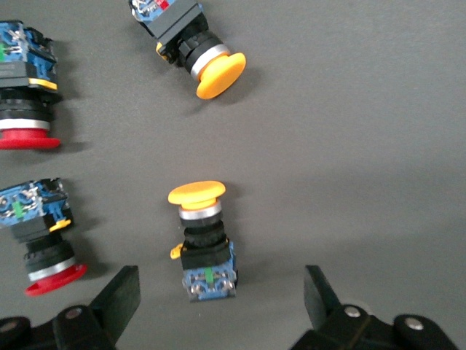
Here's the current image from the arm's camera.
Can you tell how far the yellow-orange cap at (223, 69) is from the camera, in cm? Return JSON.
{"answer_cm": 16.8}

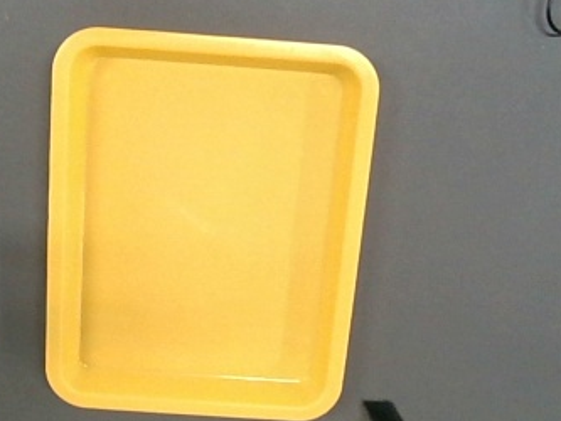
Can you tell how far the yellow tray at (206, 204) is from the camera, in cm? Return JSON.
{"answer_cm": 57.2}

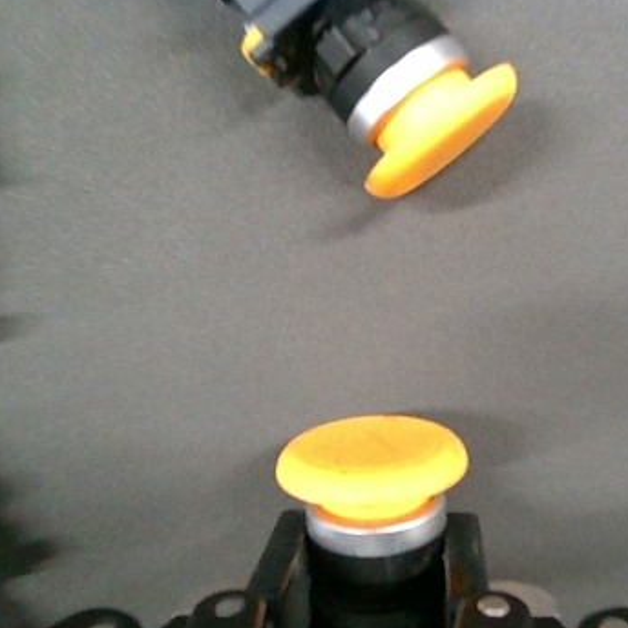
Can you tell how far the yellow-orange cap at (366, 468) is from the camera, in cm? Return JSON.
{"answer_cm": 13.5}

